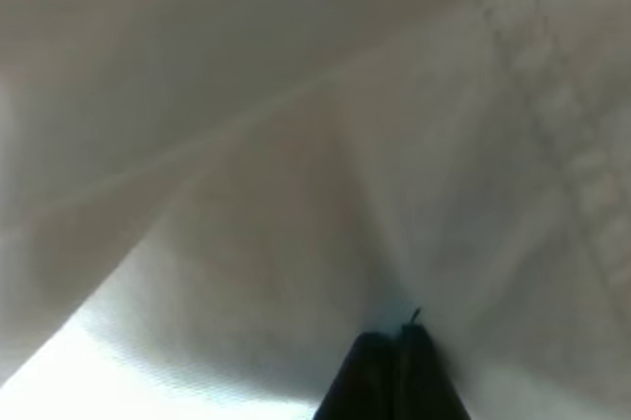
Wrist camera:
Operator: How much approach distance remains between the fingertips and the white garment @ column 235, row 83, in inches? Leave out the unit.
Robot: 0.3
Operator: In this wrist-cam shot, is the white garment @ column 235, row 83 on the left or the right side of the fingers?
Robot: left
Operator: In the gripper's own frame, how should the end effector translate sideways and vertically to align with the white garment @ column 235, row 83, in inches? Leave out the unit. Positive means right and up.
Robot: -0.8, 1.7
